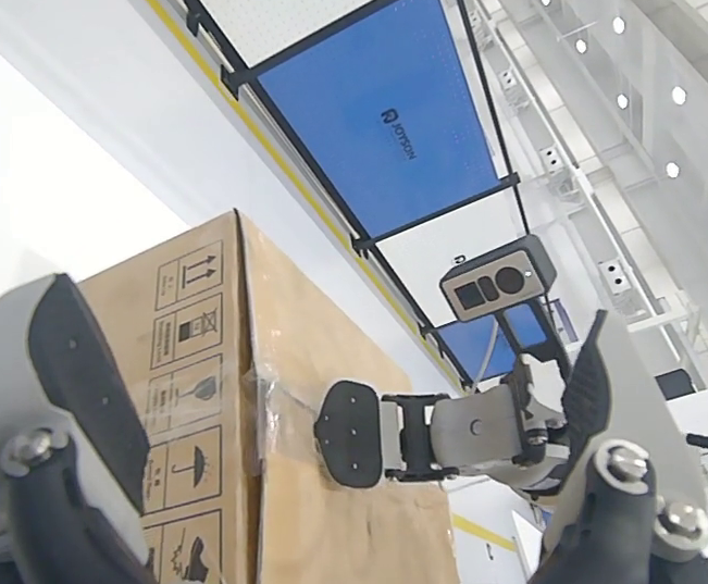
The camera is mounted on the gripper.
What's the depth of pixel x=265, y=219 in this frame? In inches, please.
92.5

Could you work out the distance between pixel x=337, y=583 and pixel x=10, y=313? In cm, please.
23.6

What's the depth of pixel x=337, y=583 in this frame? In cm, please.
26.5

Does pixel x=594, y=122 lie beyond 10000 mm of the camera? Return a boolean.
false

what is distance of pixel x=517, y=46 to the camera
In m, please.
6.710

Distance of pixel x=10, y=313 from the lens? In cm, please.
8.9

